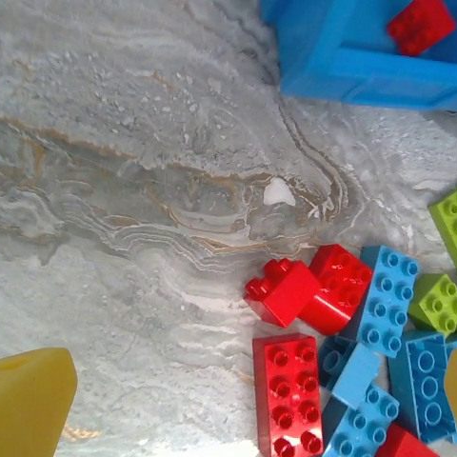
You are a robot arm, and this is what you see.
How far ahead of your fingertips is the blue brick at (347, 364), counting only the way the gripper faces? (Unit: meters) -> 0.083 m.
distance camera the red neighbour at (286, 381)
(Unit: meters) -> 0.199 m.
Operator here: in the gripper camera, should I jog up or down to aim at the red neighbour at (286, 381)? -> Down.
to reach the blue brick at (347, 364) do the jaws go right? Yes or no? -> Yes.
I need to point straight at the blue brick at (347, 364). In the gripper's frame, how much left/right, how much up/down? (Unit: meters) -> Right: 0.049 m; down: 0.082 m.
